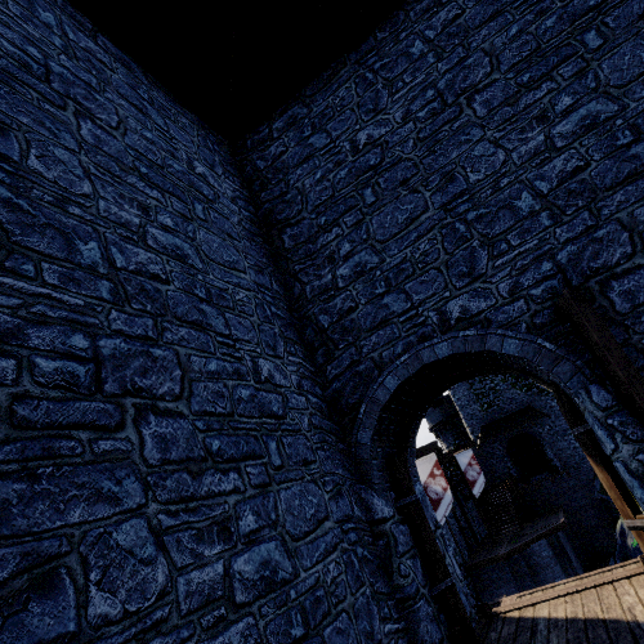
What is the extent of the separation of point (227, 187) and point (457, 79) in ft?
13.2

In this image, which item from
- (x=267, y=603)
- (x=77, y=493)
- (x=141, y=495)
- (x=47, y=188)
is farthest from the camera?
(x=47, y=188)

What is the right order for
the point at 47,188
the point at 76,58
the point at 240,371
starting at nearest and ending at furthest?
the point at 47,188
the point at 240,371
the point at 76,58

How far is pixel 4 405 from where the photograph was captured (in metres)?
2.48

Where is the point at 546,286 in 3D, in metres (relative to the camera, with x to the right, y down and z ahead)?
(2.83, -0.43, 5.09)

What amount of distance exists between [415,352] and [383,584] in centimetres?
296

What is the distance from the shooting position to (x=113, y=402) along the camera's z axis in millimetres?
3095

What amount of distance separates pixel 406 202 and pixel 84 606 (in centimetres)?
596

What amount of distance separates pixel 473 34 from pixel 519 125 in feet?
6.20

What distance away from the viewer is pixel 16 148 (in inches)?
146

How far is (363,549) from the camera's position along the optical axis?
4829 mm

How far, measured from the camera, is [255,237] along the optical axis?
23.4ft

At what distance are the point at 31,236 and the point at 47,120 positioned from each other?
161cm

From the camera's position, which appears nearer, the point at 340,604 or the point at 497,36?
the point at 340,604

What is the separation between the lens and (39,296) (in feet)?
10.1

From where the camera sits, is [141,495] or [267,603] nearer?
[141,495]

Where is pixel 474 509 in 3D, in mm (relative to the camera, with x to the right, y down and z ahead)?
(12512, 15422, 32033)

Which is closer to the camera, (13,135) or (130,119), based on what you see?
(13,135)

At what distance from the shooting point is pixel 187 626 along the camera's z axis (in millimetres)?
2596

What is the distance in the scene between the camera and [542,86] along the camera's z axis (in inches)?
228

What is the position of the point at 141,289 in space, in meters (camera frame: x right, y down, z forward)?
(-1.70, -0.29, 4.03)

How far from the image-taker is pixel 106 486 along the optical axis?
106 inches

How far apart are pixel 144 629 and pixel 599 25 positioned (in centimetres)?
816
